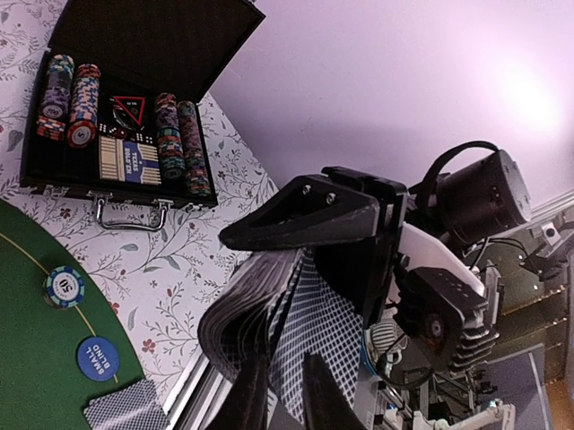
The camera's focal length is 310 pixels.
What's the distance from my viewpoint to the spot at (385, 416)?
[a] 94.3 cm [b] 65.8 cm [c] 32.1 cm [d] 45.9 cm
b
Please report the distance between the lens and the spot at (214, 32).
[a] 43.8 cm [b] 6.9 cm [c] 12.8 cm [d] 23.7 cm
a
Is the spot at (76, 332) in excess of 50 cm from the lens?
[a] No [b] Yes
a
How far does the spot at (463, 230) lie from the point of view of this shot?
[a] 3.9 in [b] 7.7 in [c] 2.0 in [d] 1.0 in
b
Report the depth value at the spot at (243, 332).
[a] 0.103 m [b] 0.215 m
a
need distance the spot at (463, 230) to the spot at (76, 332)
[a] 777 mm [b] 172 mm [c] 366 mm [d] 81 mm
c
